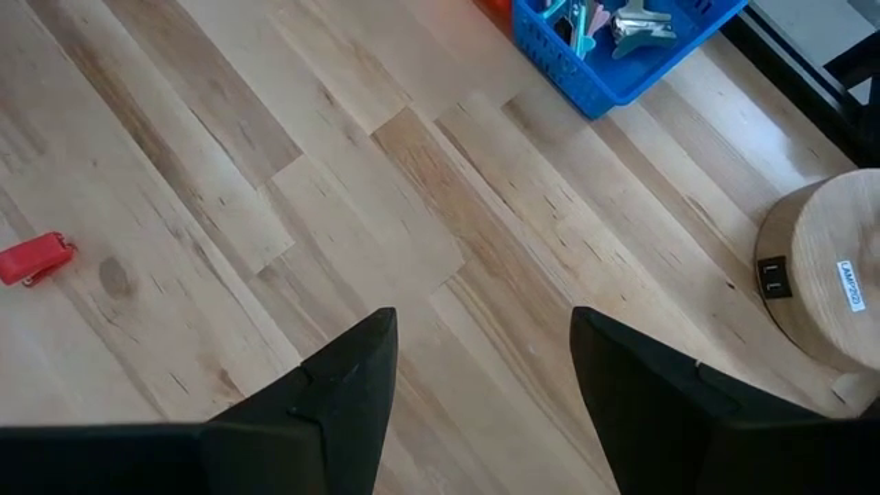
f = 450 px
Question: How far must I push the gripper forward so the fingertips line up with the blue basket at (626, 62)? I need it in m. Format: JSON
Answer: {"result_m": 0.279}

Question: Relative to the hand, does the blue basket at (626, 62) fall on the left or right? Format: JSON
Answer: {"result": "right"}

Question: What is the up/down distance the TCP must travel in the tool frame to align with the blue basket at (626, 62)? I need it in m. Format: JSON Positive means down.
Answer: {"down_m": -0.069}

